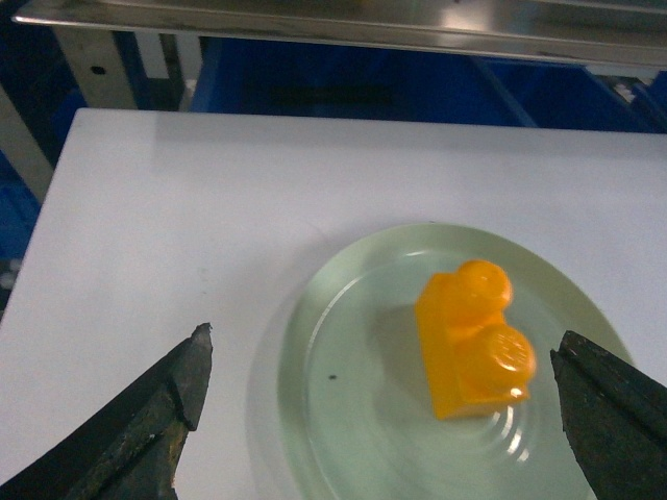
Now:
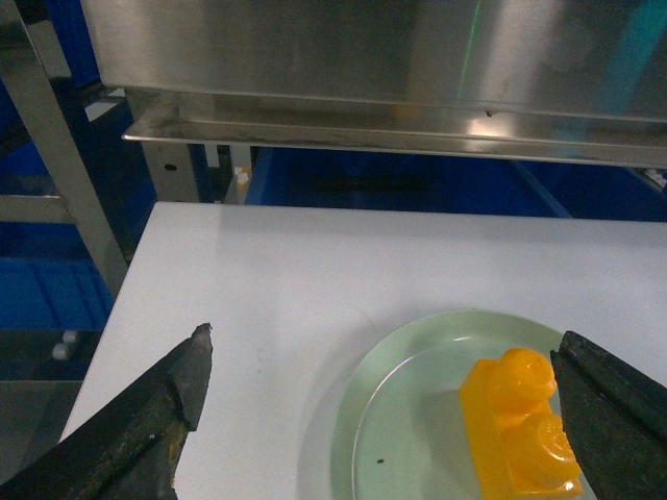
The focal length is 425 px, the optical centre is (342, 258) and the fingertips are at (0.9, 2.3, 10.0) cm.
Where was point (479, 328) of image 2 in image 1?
[436, 242]
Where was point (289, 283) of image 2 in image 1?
[235, 199]
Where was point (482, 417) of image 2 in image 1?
[435, 330]
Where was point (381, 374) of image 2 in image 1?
[335, 290]
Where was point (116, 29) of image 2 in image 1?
out of view
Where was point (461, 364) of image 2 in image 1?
[416, 278]
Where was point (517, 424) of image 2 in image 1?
[470, 336]
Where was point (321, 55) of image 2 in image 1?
out of view
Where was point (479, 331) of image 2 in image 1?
[436, 245]
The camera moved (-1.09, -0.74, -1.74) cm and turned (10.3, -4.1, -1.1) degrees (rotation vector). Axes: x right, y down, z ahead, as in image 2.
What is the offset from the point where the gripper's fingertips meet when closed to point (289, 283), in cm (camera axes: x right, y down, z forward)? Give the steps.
Same point in image 1: (235, 199)
Lens distortion: small
Corrected for the turn = (235, 199) rotated by (-10.3, 4.1, 1.1) degrees = (268, 274)
Disparity in x = 268 - 289 = -21 px
Pixels from centre = 268 - 342 = -74 px
Depth = (focal length * move right - pixels from centre * move ahead) / disparity = (425 * (-1.09) - (-74) * (-1.74)) / (-21) = (-463.25 - 128.76) / (-21) = -592.01 / (-21) = 28.2 cm
Right of the camera = (x - centre x) * depth / focal length = (289 - 342) * 28.2 / 425 = -3.5 cm
Down from the camera = (y - centre y) * depth / focal length = (283 - 258) * 28.2 / 425 = 1.7 cm
From the fingertips = (right, down, depth) - fingertips = (-3.5, 1.7, 28.2) - (0.9, 2.3, 10.0) = (-4.4, -0.6, 18.2) cm
Is that point where the fingertips would close? no
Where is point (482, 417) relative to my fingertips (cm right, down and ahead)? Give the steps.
Same point in image 1: (435, 330)
Lens distortion: small, but there's too little parallax to triangulate reliably
Depth: about 20.0 cm
Right of the camera = (x - centre x) * depth / focal length = (482 - 342) * 20.0 / 425 = 6.6 cm
Down from the camera = (y - centre y) * depth / focal length = (417 - 258) * 20.0 / 425 = 7.5 cm
From the fingertips = (right, down, depth) - fingertips = (6.6, 7.5, 20.0) - (0.9, 2.3, 10.0) = (5.7, 5.2, 10.0) cm
Is that point where the fingertips would close? no
